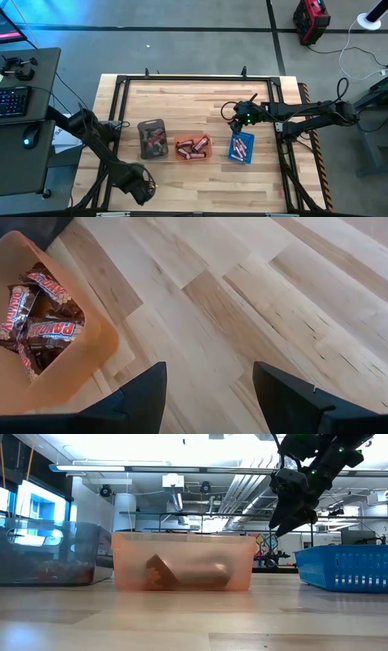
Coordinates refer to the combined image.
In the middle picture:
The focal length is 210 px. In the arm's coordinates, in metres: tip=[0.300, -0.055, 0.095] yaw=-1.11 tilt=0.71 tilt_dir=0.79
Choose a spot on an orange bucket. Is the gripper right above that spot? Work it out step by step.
Orange bucket: at (40, 327)
Spot straight below the gripper: (233, 385)
Offset right in the image ≈ -0.190 m
Offset up in the image ≈ 0.056 m
Image right, in the arm's axes = (cos(yaw), sin(yaw)) = (cos(-1.11), sin(-1.11)) = (0.445, -0.896)
Image up, in the arm's axes = (-sin(yaw), cos(yaw)) = (0.896, 0.445)
Move = offset right · image right + offset up · image up = -0.190 · (0.445, -0.896) + 0.056 · (0.896, 0.445) = (-0.034, 0.195) m
New position = tip + move = (0.300, -0.055) + (-0.034, 0.195) = (0.266, 0.140) m
Length of the move = √((-0.034)² + 0.195²) = 0.198 m
Lined up (within 0.02 m)? 0.198 ≥ 0.02, so no
